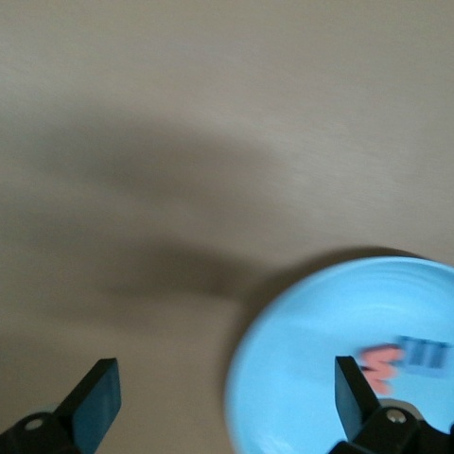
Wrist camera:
Of two statements, 'the light blue plate at (325,312) is left of the centre' and 'the light blue plate at (325,312) is right of the centre', which is true, the first or the second?
Answer: The second
Say the red letter at (381,366) is blown rightward. Does it drift toward the middle or the edge of the image?
Answer: The edge
If the robot grabbed at the view's centre and missed the light blue plate at (325,312), which way should the next attempt move, left or right?
Answer: Right
